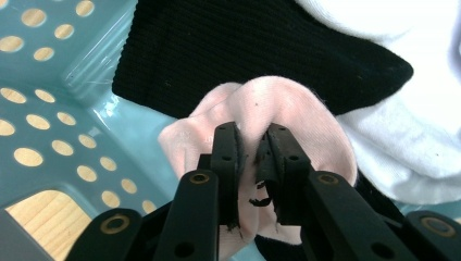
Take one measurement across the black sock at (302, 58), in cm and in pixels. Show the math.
Physical size ≈ 13.3 cm
Opposite edges: (121, 58), (401, 58)
Apparent size = 401 − 121 = 280 px
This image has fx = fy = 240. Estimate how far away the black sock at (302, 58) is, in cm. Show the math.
Depth = focal length × physical size ÷ apparent size = 240 × 13.3 ÷ 280 = 11.4 cm
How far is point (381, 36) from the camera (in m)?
0.104
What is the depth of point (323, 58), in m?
0.098
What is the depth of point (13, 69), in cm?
10.5
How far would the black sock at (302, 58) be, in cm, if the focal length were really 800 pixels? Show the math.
Depth = focal length × physical size ÷ apparent size = 800 × 13.3 ÷ 280 = 38.0 cm
